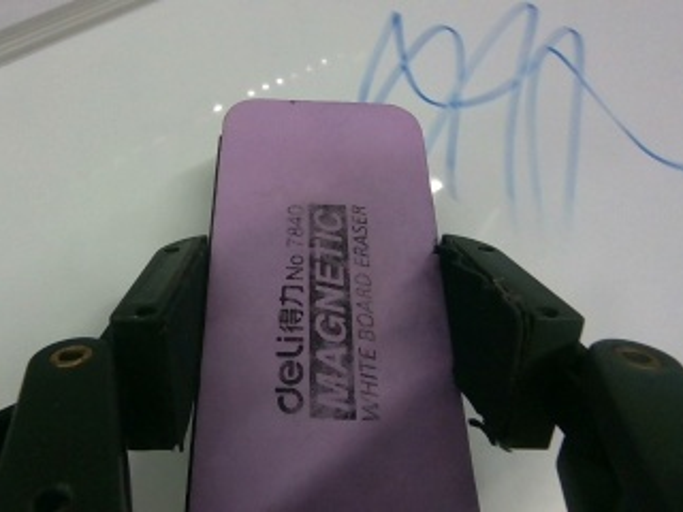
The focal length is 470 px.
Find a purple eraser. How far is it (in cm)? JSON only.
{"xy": [331, 432], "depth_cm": 7.6}
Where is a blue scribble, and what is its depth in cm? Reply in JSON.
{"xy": [526, 56], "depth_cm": 16.5}
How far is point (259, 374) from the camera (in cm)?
8.0
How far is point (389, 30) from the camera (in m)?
0.17
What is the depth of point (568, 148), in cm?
14.7
